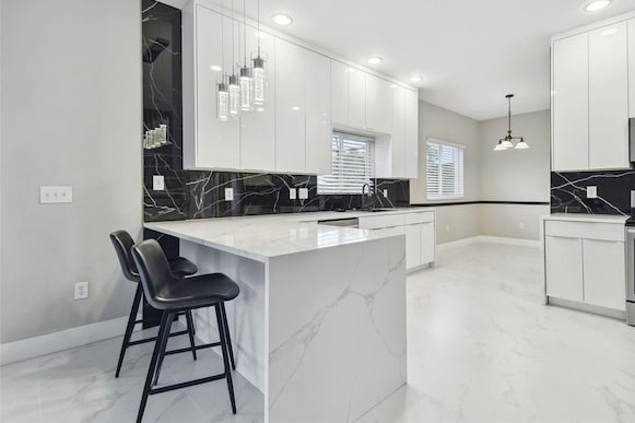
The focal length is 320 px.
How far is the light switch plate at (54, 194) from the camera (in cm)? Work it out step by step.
Edges: (39, 195), (73, 194)
Actual size ≈ 23.5 cm
Size in pixels = √((73 - 39)² + (195 - 194)²) = 34 px
Depth = focal length · actual size / size in pixels = 320 · 23.5 / 34 = 221.2 cm
